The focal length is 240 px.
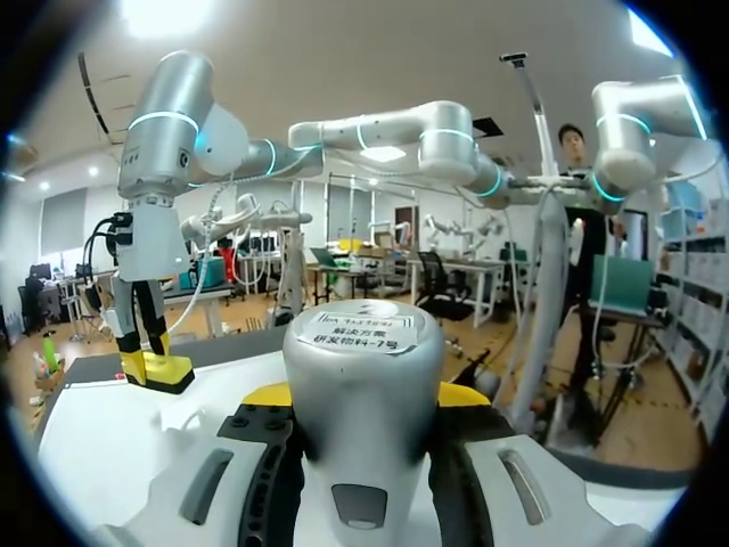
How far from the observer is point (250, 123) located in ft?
7.966

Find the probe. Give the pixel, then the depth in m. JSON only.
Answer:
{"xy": [362, 377], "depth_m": 0.058}

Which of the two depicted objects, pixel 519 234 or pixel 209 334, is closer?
pixel 209 334

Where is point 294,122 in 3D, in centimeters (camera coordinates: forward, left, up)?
(261.3, 102.5, 215.1)

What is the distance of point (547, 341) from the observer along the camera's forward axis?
0.694 meters

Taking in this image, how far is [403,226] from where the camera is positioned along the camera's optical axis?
5.013 metres

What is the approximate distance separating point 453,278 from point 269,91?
11.398 feet

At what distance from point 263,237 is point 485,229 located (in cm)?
373.7

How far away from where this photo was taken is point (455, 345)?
210.5 cm

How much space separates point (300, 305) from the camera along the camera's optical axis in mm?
2153

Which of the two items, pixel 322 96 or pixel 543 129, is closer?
pixel 543 129

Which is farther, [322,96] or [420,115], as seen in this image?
[322,96]

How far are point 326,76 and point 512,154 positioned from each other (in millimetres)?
3140

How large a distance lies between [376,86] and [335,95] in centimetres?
47.8

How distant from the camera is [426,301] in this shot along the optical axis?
2132 mm

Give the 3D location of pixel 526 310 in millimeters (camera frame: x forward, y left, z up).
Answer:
(733, -561, -102)

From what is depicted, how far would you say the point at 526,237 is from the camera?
3.720m

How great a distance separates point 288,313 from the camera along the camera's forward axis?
6.953 feet
